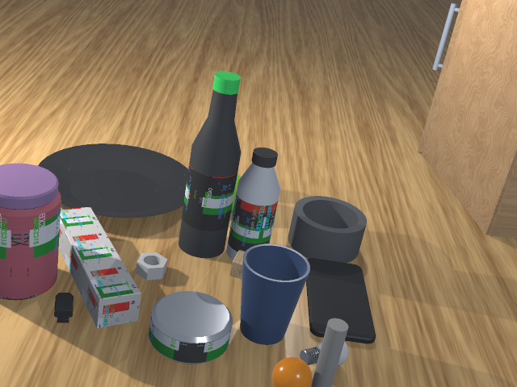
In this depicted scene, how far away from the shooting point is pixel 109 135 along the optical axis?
118.7 cm

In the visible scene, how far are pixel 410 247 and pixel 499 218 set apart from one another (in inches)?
6.36

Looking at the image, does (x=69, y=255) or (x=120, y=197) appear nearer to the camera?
(x=69, y=255)

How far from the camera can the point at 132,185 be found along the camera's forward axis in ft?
3.411

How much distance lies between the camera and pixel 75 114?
123.7 cm

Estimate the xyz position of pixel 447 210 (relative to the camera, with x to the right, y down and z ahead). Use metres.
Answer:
(0.299, 0.028, 1.147)

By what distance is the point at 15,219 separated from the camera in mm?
722

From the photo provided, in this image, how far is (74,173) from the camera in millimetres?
1035

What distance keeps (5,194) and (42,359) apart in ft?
0.546

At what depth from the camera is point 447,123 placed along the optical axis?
1.247 m

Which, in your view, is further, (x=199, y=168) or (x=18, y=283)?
(x=199, y=168)

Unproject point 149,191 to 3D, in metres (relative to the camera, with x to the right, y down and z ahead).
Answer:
(-0.155, -0.003, 1.031)

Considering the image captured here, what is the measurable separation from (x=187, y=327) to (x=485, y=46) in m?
0.700

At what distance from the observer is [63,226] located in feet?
2.778

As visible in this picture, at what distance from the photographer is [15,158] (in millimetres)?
1060

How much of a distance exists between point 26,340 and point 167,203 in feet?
1.061

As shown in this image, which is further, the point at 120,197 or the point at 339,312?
the point at 120,197
